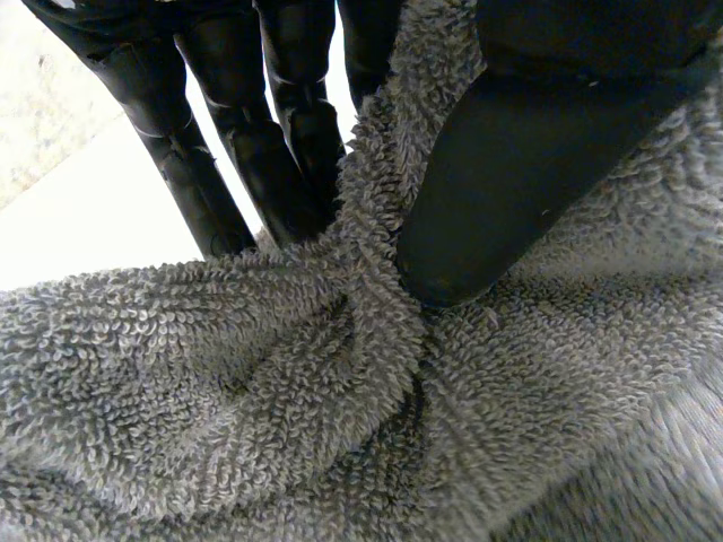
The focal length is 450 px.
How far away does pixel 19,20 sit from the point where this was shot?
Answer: Approximately 52.3cm.
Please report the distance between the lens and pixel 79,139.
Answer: It's about 59.6cm away.
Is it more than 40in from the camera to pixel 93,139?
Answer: nope
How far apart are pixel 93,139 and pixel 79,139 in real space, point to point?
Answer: The distance is about 1.7cm.
